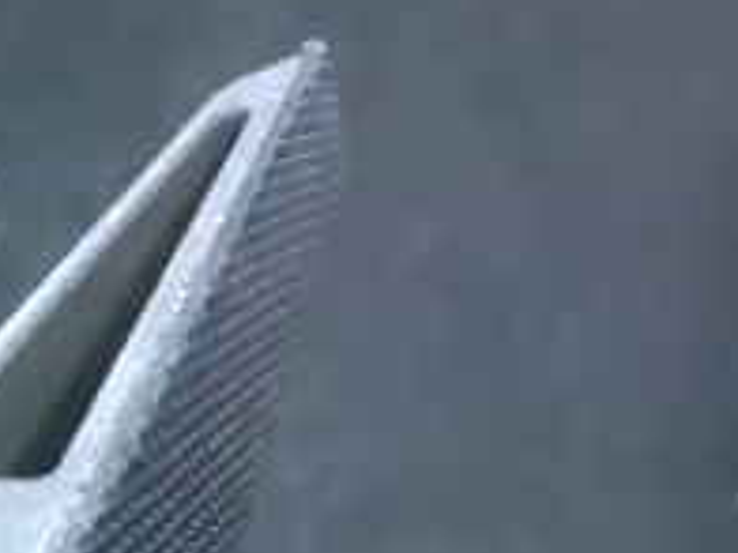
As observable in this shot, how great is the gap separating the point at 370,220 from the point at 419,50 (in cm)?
3.6

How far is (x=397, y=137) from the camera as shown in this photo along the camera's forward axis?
0.768 ft

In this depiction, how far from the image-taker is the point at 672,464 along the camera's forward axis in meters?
0.207

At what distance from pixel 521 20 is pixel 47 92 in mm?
89

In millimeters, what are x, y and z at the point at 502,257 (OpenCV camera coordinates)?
(24, -3, 223)

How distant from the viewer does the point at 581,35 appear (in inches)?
9.29

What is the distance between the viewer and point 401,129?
235 millimetres

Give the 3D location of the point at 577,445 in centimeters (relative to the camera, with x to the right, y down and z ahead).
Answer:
(3.6, 2.9, 21.0)

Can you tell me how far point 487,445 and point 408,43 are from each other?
0.080 meters

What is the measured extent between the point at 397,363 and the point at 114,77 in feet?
0.259

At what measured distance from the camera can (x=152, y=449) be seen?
9.5 centimetres

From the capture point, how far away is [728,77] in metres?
0.229

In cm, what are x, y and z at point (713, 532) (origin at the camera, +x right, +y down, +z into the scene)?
(5.7, 4.3, 20.2)

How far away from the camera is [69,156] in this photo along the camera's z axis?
0.243 meters

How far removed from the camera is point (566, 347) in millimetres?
216

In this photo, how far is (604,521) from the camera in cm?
20.6

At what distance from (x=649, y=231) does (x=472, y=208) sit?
3.3 centimetres

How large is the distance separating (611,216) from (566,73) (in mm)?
31
